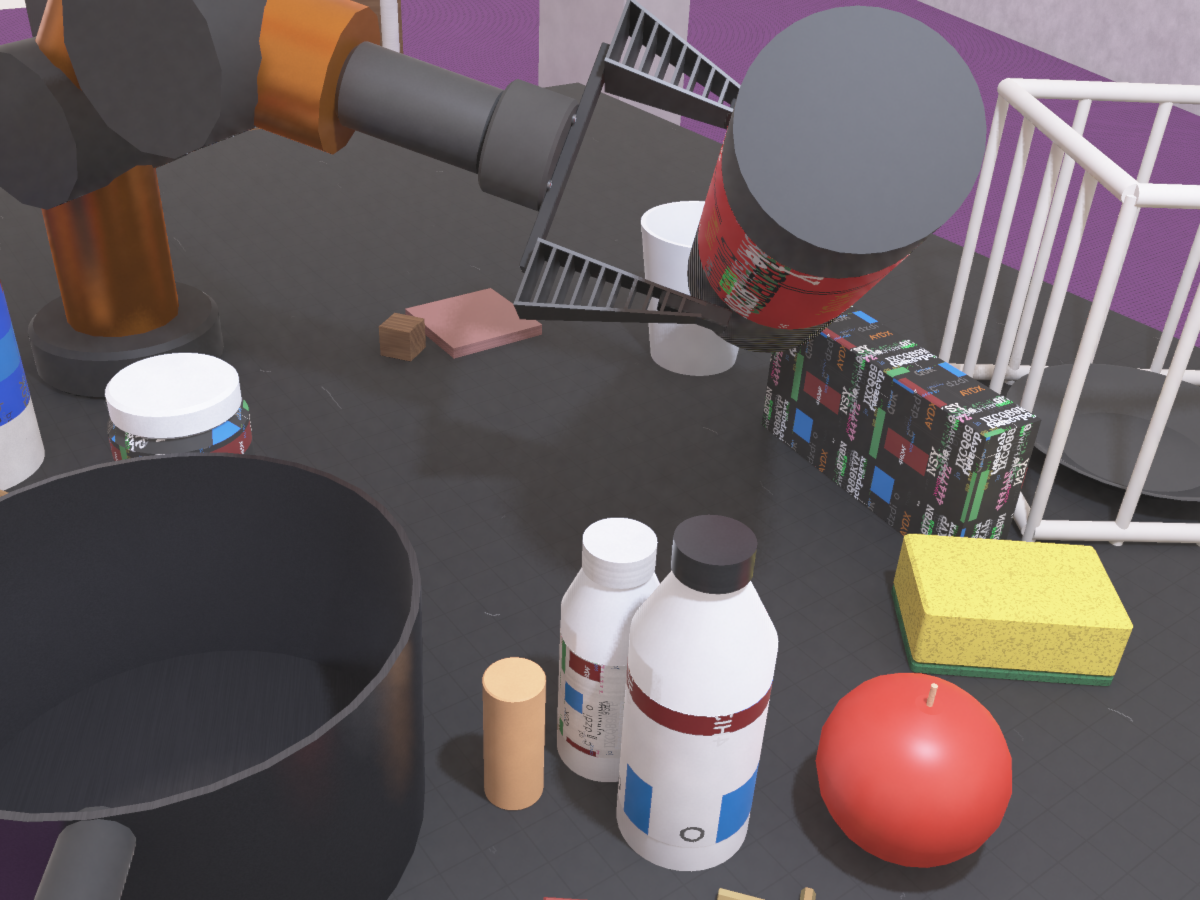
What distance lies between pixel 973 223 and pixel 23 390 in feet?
1.98

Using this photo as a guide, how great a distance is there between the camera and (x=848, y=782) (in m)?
0.45

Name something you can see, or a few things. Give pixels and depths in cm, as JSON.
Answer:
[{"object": "cylinder", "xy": [513, 732], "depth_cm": 46.2}, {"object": "box", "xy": [901, 429], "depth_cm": 64.6}]

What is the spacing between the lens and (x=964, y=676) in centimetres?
56.9

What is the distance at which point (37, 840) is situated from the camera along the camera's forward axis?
1.113 feet

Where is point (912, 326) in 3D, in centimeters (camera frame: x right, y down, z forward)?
(24.7, -9.8, 90.4)

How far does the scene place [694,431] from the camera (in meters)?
0.76

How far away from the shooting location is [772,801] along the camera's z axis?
0.50 m

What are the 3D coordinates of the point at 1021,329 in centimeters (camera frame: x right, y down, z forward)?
(29.7, -8.5, 80.6)

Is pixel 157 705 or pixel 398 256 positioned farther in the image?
pixel 398 256

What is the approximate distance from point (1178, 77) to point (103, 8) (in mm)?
4072

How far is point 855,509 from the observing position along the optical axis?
68.8 cm

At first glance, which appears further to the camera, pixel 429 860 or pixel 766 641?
pixel 429 860

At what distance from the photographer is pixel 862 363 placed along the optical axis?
0.66 m

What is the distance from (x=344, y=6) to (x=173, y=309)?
32.1cm

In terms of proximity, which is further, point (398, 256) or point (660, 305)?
point (398, 256)

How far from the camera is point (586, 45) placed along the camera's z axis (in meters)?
2.81

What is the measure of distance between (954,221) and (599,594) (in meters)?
2.61
